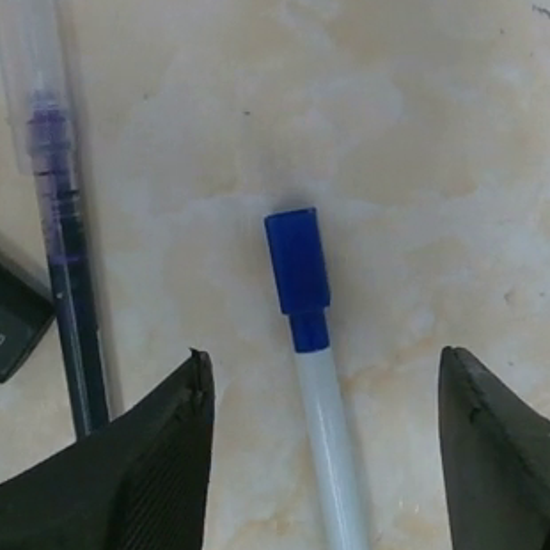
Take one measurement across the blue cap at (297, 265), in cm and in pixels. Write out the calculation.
Actual size ≈ 3.4 cm
Endpoints: (289, 212), (312, 350)
Size in pixels = √((312 − 289)² + (350 − 212)²) = 140 px
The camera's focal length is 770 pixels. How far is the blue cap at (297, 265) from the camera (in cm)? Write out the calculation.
Depth = focal length × actual size / size in pixels = 770 × 3.4 / 140 = 18.7 cm
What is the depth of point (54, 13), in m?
0.18
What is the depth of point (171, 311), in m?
0.19
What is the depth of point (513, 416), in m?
0.11
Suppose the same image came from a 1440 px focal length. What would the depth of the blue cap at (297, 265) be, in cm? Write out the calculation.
Depth = focal length × actual size / size in pixels = 1440 × 3.4 / 140 = 35.0 cm
